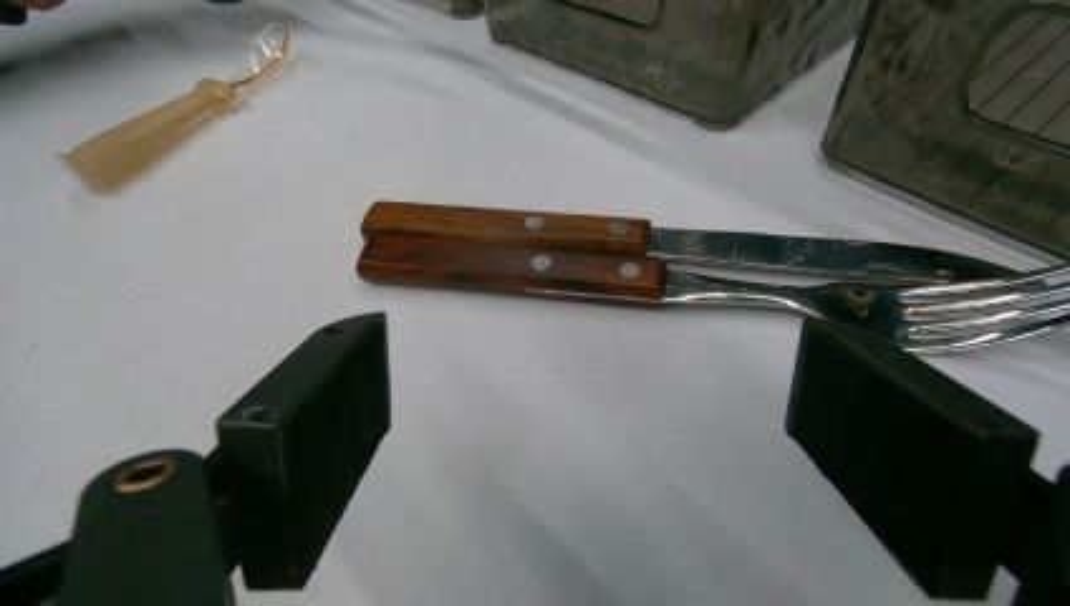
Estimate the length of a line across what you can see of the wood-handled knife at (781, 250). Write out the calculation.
Physical span ≈ 19.4 cm
Edge pixels: (367, 217), (1014, 270)
Apparent span = √((1014 − 367)² + (270 − 217)²) = 649 px
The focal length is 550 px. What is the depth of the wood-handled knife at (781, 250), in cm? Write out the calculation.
Depth = focal length × physical span / apparent span = 550 × 19.4 / 649 = 16.4 cm
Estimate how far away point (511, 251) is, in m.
0.172
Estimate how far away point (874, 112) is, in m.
0.171
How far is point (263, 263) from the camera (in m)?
0.196
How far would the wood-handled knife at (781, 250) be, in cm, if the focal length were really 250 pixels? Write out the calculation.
Depth = focal length × physical span / apparent span = 250 × 19.4 / 649 = 7.5 cm
